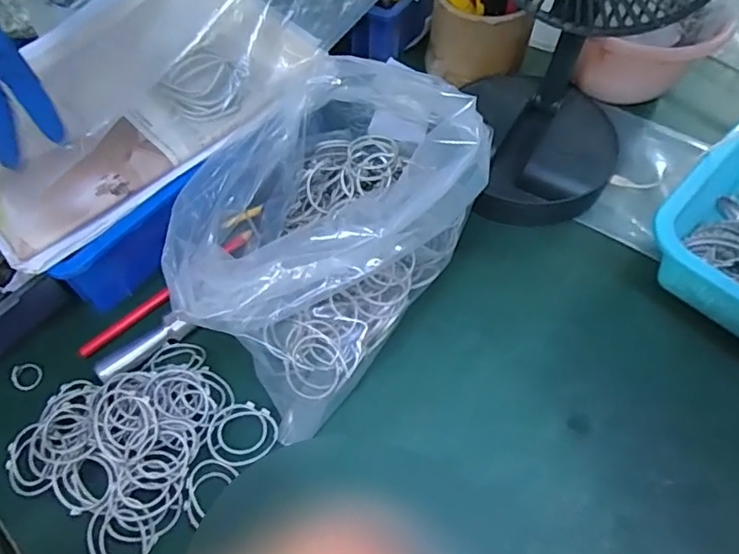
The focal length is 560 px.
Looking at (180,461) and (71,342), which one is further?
(71,342)

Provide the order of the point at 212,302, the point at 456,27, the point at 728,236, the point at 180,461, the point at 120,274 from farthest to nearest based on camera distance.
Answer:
the point at 456,27 > the point at 728,236 > the point at 120,274 > the point at 180,461 > the point at 212,302

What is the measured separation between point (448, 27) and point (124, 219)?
0.349 m

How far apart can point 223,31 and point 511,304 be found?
0.317m

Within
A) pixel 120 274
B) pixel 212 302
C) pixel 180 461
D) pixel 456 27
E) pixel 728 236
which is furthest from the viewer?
pixel 456 27

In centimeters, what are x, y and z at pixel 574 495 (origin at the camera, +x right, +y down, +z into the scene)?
(13.2, 14.2, 39.2)

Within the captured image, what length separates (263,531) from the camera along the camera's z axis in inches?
10.78

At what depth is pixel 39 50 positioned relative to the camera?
0.463 meters

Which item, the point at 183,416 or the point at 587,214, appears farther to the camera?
the point at 587,214

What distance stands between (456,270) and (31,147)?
1.091 feet

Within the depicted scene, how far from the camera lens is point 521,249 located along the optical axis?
494 millimetres

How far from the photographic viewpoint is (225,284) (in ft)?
1.093

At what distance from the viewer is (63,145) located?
0.358 metres

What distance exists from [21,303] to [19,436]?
96 millimetres

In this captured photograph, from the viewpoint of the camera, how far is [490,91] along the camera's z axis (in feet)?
1.776

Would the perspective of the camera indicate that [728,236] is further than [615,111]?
No

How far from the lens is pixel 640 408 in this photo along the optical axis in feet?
1.390

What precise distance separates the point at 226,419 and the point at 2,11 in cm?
156.5

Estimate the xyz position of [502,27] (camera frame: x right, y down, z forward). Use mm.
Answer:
(122, -230, 512)

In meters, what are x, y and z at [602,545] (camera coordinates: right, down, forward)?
(0.144, 0.166, 0.377)

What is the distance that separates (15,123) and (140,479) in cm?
24.6

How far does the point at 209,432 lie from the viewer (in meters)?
0.394

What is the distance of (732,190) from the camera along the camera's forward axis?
50.0cm
